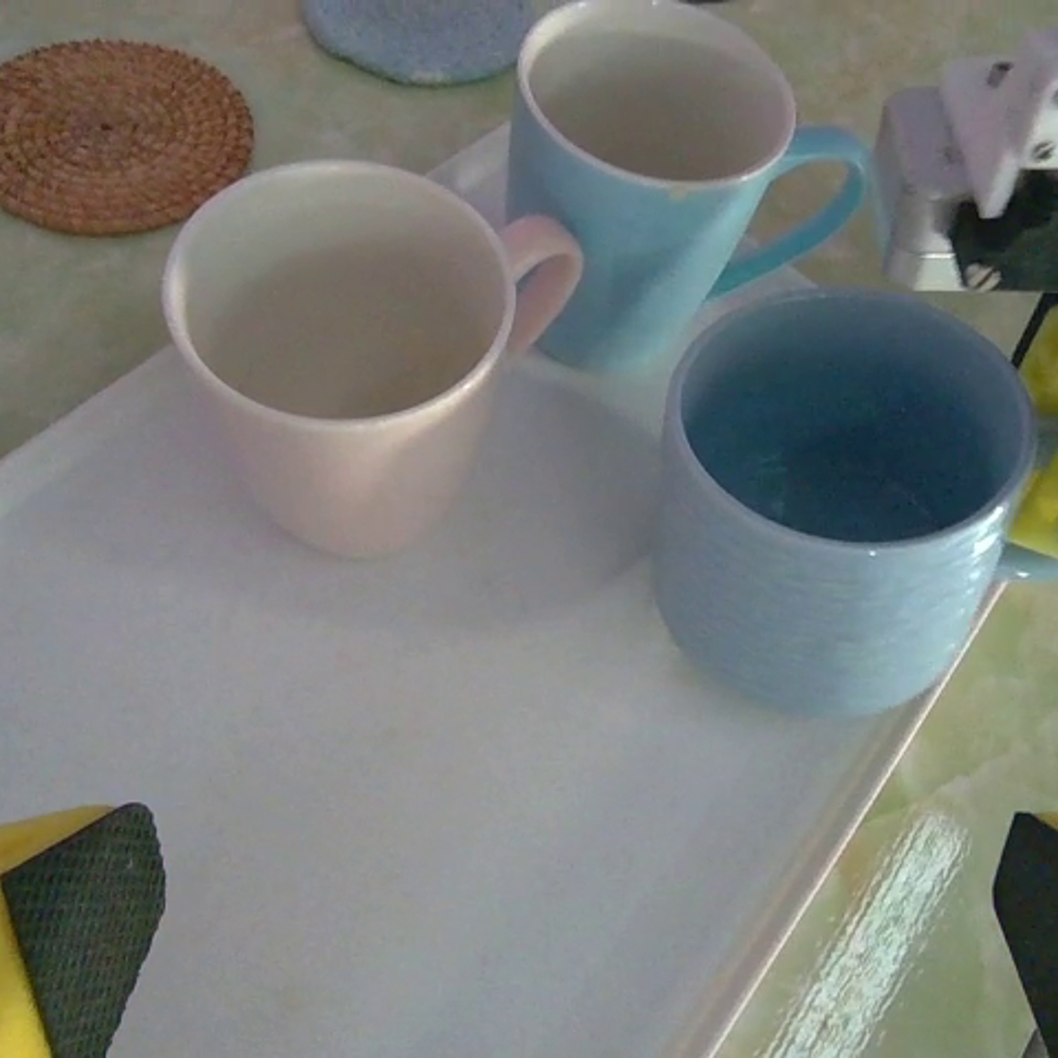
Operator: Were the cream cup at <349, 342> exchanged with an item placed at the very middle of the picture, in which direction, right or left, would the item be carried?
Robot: Left
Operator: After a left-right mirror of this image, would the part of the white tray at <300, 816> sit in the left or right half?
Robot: Right
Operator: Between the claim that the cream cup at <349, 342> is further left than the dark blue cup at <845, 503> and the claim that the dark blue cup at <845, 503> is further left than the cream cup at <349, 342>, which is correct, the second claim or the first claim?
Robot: The first claim
